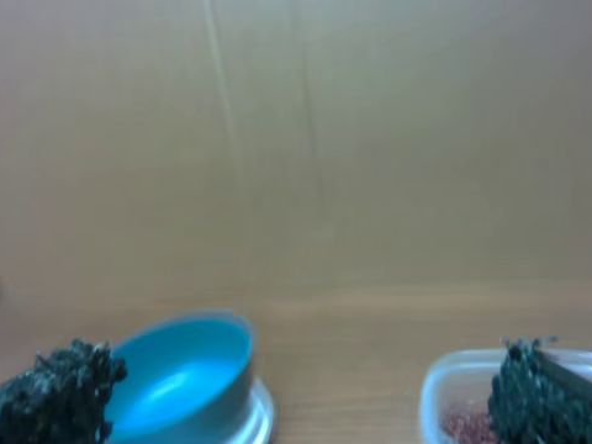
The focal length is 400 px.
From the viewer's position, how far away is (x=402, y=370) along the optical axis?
460 millimetres

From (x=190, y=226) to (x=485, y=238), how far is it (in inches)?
19.67

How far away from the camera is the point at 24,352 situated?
2.301 feet

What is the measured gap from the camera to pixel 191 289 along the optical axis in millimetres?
781

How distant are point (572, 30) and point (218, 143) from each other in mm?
524

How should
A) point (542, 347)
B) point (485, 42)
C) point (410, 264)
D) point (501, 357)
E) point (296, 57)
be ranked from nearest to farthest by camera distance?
point (501, 357), point (542, 347), point (485, 42), point (296, 57), point (410, 264)

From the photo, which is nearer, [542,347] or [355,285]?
[542,347]

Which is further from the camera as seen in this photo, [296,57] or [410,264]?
[410,264]

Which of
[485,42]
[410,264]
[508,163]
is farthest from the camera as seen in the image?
[410,264]

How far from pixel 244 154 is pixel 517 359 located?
0.610m

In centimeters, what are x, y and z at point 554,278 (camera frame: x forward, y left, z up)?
(57.9, -38.4, -8.3)

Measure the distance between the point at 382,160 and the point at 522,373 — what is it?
0.539 meters

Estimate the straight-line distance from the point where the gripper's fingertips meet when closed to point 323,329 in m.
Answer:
0.502

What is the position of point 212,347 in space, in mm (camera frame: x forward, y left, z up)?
(451, 93, -140)

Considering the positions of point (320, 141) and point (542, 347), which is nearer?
point (542, 347)

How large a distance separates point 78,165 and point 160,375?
0.503 m

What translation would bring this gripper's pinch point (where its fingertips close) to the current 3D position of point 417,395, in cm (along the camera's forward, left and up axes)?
(32.2, -12.5, -14.8)

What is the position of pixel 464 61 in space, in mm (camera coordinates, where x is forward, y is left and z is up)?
(531, -228, 218)

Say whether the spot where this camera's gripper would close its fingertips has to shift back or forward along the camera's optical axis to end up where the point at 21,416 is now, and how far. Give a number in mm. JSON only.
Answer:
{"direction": "back", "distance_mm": 27}

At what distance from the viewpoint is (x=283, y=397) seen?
1.501 ft

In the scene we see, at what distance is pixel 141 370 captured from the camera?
0.438 meters

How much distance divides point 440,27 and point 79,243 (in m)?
0.769

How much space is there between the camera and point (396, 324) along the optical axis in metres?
0.553

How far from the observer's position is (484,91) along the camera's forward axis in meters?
0.535

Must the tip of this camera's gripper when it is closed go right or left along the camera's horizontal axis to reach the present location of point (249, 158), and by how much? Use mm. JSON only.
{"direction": "left", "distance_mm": 79}

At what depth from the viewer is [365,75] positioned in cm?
57.4

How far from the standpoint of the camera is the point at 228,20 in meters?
0.608
